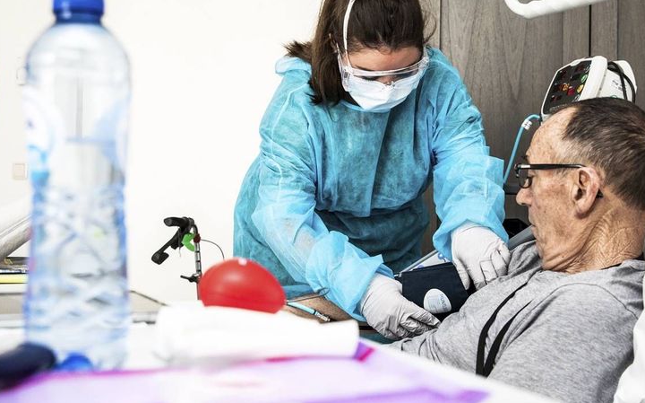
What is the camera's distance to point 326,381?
1.76ft

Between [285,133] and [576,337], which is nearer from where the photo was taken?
[576,337]

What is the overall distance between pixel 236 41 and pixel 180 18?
0.96 feet

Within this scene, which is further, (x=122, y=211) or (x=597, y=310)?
(x=597, y=310)

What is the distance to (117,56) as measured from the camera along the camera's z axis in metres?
0.64

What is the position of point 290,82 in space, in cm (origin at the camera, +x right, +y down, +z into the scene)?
(-8, -31, 202)

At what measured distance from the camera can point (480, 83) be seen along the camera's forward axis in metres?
2.81

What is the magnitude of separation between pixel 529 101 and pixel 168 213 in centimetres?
183

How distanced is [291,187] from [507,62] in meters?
1.24

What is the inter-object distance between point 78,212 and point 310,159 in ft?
4.41

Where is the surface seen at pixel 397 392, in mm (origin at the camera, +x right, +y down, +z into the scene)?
(47, 120, 497)

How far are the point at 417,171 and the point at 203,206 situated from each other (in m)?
1.95

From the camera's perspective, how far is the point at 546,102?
187cm

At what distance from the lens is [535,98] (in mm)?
2775

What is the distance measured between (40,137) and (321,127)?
4.54ft

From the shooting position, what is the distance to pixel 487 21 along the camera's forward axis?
279 centimetres

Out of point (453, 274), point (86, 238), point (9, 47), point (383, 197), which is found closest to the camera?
point (86, 238)

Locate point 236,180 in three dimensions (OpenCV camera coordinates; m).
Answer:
(-0.41, -0.10, 3.83)

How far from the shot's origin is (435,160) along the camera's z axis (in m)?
2.09

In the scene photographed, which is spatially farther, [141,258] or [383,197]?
[141,258]

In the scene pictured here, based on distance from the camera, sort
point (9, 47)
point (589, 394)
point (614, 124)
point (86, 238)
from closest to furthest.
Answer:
1. point (86, 238)
2. point (589, 394)
3. point (614, 124)
4. point (9, 47)

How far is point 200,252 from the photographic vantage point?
11.4 ft

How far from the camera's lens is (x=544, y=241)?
4.86 ft
